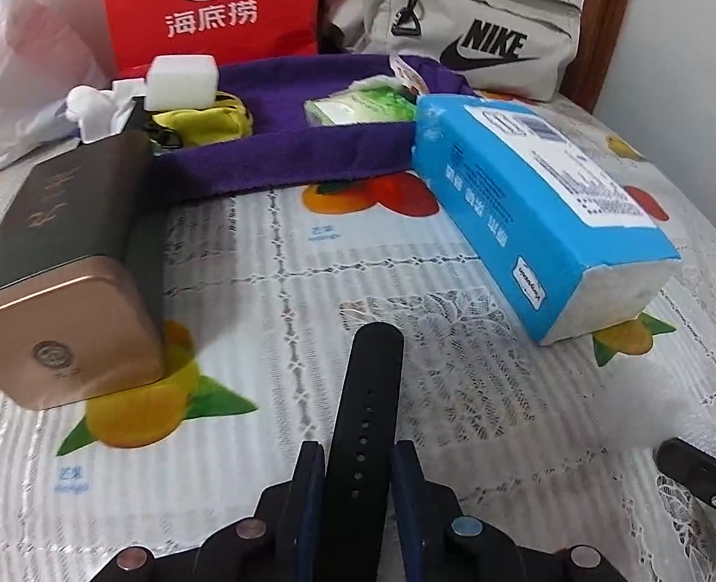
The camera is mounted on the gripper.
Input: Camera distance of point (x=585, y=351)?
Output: 171 millimeters
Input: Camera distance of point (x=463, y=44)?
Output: 388 millimeters
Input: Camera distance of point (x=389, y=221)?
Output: 223 millimeters
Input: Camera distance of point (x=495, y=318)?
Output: 179 millimeters
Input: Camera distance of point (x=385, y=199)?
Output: 238 millimeters
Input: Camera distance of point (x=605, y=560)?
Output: 53 millimeters
